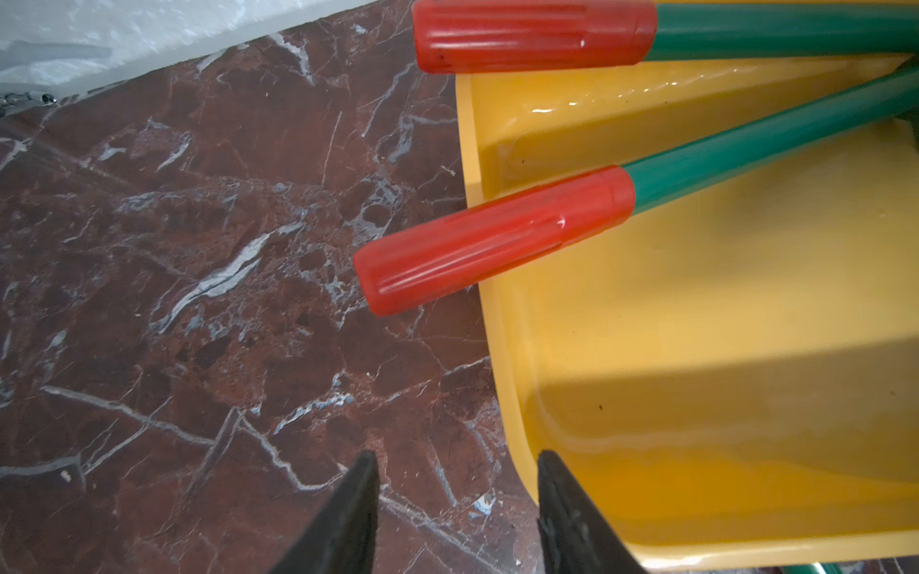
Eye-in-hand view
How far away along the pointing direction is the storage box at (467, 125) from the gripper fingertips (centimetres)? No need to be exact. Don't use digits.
eleven centimetres

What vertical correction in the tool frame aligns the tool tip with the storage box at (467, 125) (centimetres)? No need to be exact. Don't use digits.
up by eight centimetres

